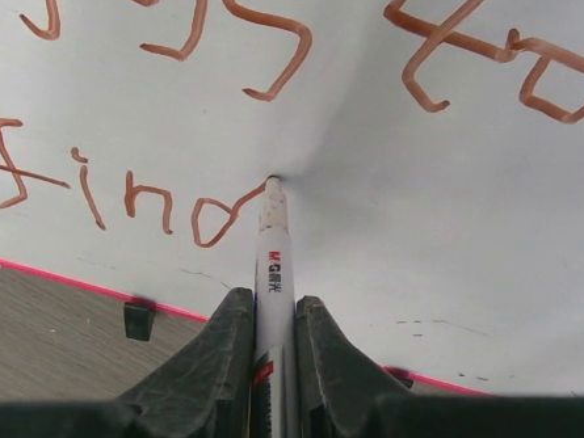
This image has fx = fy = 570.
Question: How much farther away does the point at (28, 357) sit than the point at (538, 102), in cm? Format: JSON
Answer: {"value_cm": 20.8}

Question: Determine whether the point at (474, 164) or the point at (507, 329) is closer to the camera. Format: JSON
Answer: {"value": "point at (474, 164)"}

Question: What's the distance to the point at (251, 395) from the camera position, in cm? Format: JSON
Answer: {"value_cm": 11.3}

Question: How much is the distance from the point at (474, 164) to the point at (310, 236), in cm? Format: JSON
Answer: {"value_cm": 7.3}

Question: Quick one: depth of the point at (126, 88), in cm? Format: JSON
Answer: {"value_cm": 16.6}

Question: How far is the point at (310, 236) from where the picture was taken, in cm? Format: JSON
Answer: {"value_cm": 21.1}

